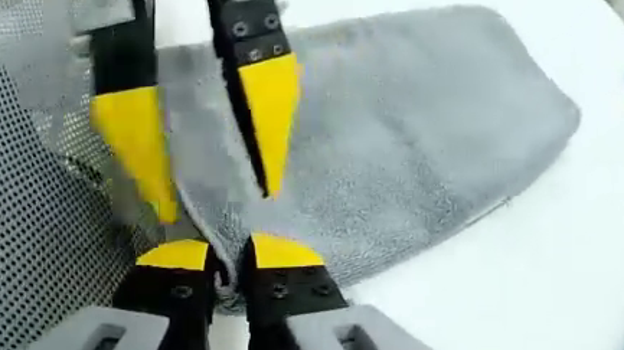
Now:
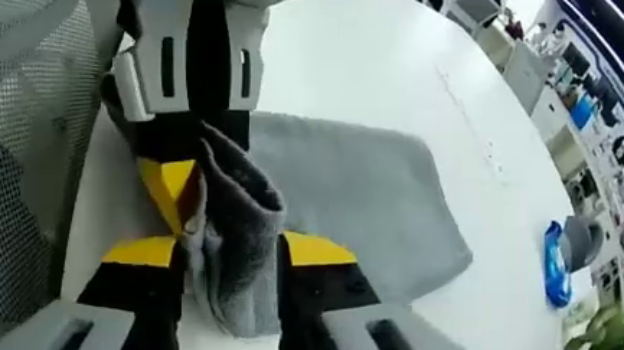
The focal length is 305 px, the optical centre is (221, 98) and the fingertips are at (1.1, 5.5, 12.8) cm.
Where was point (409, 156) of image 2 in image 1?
[482, 25]
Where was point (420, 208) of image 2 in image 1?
[510, 75]
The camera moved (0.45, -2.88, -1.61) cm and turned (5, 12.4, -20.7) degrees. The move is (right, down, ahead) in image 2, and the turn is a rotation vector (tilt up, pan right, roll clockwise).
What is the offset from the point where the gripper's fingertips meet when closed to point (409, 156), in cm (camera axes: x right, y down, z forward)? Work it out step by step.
Same point in image 1: (482, 25)
Lens distortion: too large to triangulate
Depth by eye: about 29.9 cm
Right of the camera: about 21.7 cm
Down from the camera: about 6.7 cm
Offset = (right, down, depth) - fingertips = (21.7, 6.7, 29.9) - (1.1, 5.5, 12.8) = (20.6, 1.2, 17.1) cm
Would the fingertips close on that exact spot? no
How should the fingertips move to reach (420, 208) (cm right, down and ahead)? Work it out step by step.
Same point in image 1: (510, 75)
Lens distortion: too large to triangulate
Depth by eye: about 24.9 cm
Right of the camera: about 20.3 cm
Down from the camera: about 11.2 cm
Offset = (right, down, depth) - fingertips = (20.3, 11.2, 24.9) - (1.1, 5.5, 12.8) = (19.2, 5.7, 12.1) cm
Would the fingertips close on that exact spot? no
